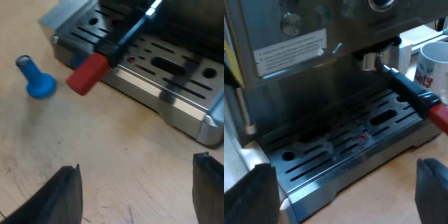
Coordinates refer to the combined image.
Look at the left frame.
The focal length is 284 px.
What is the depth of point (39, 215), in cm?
7.8
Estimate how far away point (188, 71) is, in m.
0.390
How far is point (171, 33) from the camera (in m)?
0.435
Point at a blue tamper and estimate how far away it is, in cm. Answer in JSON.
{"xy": [36, 80], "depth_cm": 46.9}
